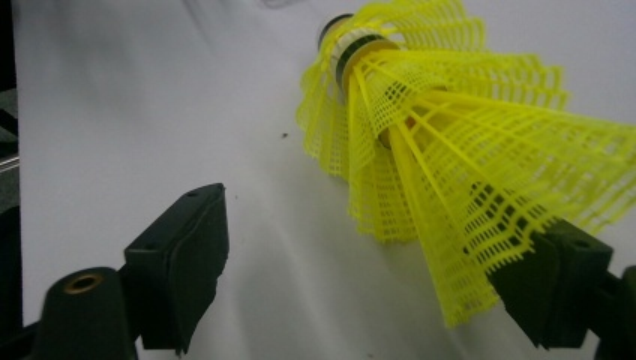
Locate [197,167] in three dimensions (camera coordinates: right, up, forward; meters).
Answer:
(-0.050, 0.005, 0.136)

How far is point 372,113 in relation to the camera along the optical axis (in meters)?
0.081

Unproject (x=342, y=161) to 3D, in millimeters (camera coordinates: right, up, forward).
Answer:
(10, 7, 125)

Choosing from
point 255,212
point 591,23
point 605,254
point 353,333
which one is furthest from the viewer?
point 591,23

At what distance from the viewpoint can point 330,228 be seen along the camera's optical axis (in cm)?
11.8

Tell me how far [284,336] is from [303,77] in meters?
0.110

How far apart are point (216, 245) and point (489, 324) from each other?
0.084m

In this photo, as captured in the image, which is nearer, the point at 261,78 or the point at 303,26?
the point at 261,78

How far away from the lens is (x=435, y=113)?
0.074m

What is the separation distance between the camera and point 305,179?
0.130 metres

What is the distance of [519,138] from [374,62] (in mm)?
43

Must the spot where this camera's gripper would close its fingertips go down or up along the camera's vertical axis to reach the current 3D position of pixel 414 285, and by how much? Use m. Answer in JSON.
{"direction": "down", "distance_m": 0.028}

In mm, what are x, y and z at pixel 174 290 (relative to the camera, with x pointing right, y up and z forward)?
(-28, -22, 63)

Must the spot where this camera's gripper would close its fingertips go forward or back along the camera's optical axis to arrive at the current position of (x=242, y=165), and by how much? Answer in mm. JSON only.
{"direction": "forward", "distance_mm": 23}

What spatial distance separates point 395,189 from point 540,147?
0.116ft

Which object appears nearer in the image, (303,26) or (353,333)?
(353,333)

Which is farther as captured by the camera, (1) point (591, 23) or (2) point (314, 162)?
(1) point (591, 23)

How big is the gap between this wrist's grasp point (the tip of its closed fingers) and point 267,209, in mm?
30

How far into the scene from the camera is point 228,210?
0.124 m

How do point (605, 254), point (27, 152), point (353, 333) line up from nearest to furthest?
point (605, 254) < point (353, 333) < point (27, 152)

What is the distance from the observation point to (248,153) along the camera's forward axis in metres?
0.138

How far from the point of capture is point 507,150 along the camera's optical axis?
0.065m

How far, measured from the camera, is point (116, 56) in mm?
180

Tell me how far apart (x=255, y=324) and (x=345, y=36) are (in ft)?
0.306

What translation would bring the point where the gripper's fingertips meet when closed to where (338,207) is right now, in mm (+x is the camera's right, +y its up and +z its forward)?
(-1, -4, 10)

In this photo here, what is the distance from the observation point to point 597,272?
5.6 cm

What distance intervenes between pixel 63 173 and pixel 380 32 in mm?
140
